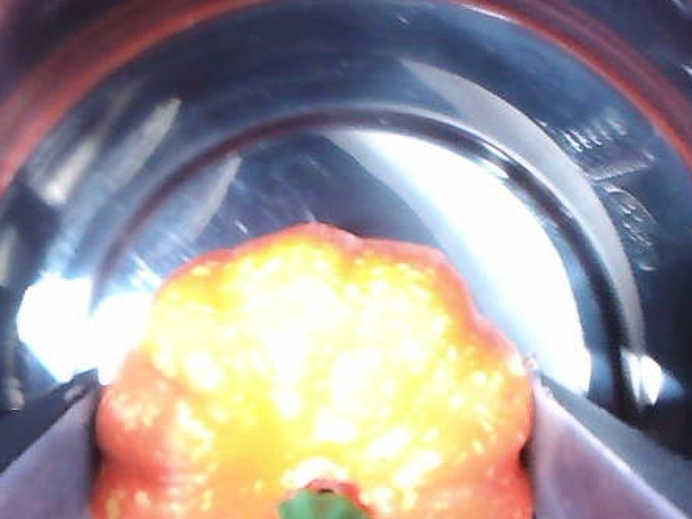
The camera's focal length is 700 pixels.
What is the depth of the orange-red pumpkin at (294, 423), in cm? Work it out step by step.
True size ≈ 6.7 cm
Endpoints: (98, 423), (530, 423)
Size in pixels = 530 − 98 = 432 px
Depth = focal length × true size ÷ size in pixels = 700 × 6.7 ÷ 432 = 10.9 cm
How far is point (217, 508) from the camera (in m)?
0.106
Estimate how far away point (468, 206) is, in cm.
19.1
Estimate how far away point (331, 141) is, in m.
0.187
